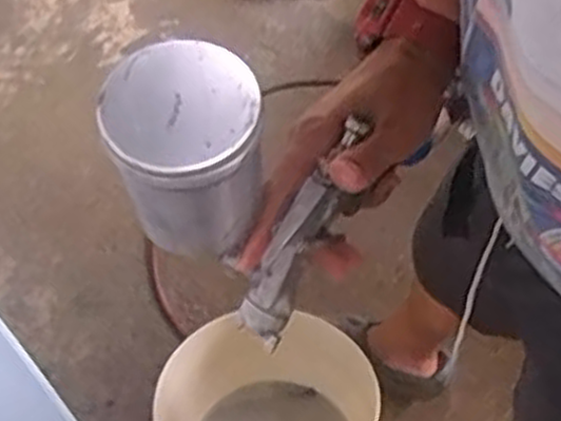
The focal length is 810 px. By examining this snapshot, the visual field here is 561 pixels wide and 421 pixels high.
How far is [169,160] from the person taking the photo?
1.246ft

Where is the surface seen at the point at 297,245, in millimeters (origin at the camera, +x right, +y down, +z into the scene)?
(10, 20, 465)

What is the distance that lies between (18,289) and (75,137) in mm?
438

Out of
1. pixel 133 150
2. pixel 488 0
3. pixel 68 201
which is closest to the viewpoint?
pixel 133 150

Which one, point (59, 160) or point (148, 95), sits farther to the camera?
point (59, 160)

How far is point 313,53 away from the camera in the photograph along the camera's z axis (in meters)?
2.114

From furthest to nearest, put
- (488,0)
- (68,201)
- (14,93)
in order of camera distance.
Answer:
(14,93)
(68,201)
(488,0)

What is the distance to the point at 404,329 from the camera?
1.376m

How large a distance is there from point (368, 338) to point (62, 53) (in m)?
1.237

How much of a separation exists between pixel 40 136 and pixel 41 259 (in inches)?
14.25

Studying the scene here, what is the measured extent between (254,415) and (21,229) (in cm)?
75.0

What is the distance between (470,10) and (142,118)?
0.194 m

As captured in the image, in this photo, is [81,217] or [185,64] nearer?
[185,64]

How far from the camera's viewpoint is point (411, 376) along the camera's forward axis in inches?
53.43

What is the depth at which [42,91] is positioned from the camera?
2052mm

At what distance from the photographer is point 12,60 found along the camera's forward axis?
2.152 m

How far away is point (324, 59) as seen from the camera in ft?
6.883

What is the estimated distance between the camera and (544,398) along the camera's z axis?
2.203ft

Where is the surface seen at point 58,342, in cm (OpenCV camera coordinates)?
(-43.1, 25.6, 156.1)

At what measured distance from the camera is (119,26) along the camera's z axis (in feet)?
7.244

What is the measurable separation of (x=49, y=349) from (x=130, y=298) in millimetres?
195

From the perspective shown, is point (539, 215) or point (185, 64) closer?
point (185, 64)

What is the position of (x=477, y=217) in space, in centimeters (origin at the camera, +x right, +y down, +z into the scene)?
(17.7, 0.7, 72.8)
